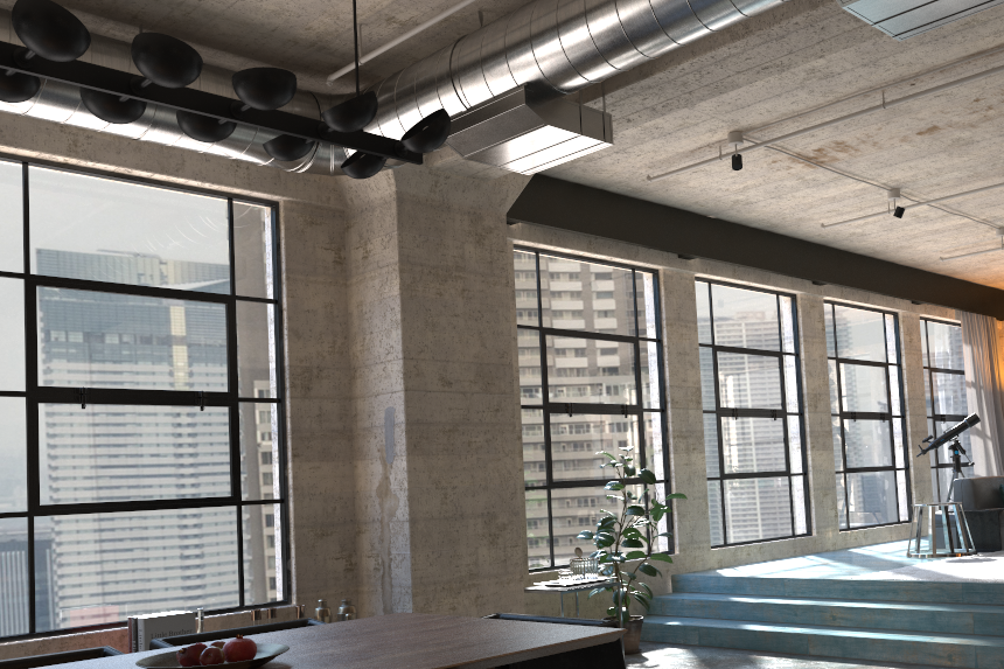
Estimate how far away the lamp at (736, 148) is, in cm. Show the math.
Edge pixels: (735, 130), (735, 171)
True size ≈ 28.5 cm
Size in the image = 171 - 130 = 41 px
Focal length ≈ 1040 px
Distance = focal length × true size / size in the image = 1040 × 28.5 / 41 = 722.9 cm
